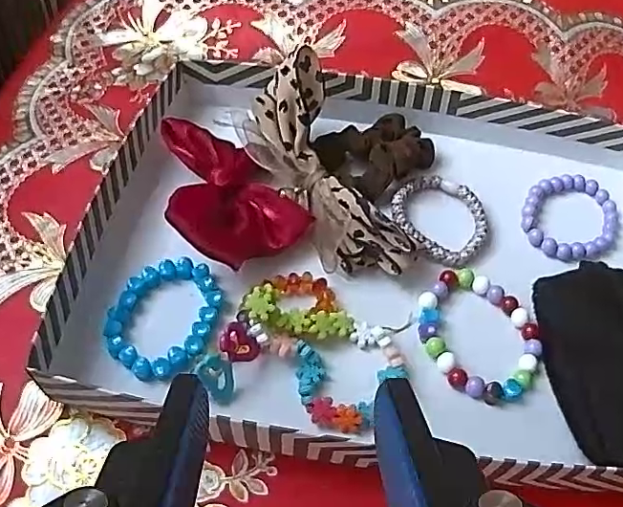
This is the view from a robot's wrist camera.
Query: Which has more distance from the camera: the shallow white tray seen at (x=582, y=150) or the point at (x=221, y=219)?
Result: shallow white tray seen at (x=582, y=150)
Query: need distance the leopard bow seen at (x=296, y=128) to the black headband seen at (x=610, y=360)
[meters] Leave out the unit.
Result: 0.204
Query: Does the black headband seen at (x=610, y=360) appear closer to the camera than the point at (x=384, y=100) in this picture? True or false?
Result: True.
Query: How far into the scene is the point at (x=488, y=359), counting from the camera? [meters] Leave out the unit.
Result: 0.278
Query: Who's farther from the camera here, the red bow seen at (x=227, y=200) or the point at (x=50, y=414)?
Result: red bow seen at (x=227, y=200)
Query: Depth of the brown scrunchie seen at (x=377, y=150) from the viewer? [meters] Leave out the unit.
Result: 0.329
